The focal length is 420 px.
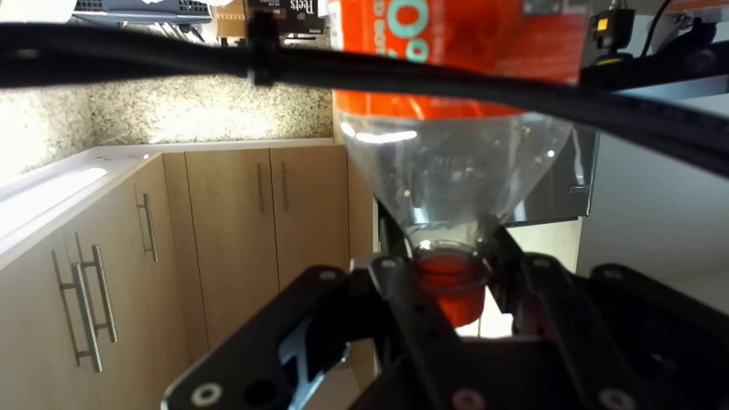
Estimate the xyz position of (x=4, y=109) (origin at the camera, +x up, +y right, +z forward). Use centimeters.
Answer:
(25.1, -93.7, 108.1)

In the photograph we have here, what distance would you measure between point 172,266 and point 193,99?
2.343 feet

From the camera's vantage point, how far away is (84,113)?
1.618 metres

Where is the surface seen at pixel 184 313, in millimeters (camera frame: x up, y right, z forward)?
(-430, -732, 1670)

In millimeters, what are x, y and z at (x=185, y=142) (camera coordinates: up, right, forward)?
(274, -786, 1805)

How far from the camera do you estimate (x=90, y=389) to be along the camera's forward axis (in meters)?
0.746

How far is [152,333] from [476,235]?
4.160ft

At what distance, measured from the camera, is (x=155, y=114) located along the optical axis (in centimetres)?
174.8

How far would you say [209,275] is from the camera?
167.4 centimetres

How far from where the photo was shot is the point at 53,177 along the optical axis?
1.223m

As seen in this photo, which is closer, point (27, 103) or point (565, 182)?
point (27, 103)

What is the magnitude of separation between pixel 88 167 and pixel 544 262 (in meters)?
1.629

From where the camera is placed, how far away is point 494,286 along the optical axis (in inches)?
6.09

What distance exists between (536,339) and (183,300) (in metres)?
1.784

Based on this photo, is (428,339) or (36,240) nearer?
(428,339)

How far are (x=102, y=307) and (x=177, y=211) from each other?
847mm

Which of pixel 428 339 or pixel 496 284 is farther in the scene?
pixel 496 284

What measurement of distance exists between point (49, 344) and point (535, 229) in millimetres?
1460

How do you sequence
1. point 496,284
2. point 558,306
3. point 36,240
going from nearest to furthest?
point 558,306 < point 496,284 < point 36,240

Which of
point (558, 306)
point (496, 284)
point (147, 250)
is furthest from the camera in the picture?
point (147, 250)

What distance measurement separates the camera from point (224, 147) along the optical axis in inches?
64.24

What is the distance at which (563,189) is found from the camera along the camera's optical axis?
145.1cm

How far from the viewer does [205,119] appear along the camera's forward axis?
1799 millimetres
